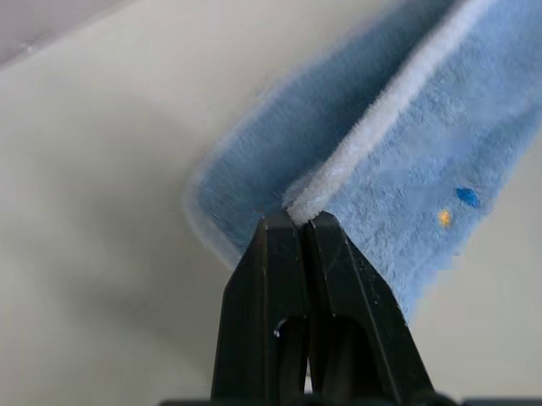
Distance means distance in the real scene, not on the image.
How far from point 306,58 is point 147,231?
0.414 ft

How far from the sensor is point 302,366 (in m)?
0.067

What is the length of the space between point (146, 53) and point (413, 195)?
157mm

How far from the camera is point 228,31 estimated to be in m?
0.201

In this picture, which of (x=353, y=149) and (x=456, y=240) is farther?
(x=456, y=240)

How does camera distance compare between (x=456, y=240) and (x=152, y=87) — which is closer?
(x=456, y=240)

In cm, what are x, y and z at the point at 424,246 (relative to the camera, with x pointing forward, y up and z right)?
(13.2, -1.6, 5.7)

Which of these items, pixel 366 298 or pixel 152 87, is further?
pixel 152 87

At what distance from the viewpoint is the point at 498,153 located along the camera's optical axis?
0.153 metres

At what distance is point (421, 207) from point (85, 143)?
15.3 cm

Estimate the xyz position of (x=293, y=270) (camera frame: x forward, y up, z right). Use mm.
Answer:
(70, -13, 4)

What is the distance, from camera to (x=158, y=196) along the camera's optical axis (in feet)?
0.526

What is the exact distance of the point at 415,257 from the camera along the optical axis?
0.429 feet

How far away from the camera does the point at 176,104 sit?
0.589 ft

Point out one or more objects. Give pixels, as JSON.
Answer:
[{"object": "hem", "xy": [373, 127]}]

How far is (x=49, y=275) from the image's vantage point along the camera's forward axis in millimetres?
145

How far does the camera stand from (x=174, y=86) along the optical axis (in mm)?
184

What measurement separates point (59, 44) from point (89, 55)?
0.019m
